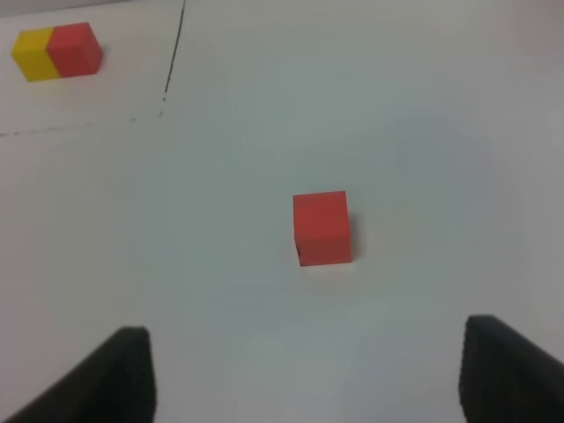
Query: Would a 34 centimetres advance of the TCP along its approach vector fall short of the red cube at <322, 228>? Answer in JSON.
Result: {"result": false}
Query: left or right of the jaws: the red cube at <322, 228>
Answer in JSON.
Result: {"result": "right"}
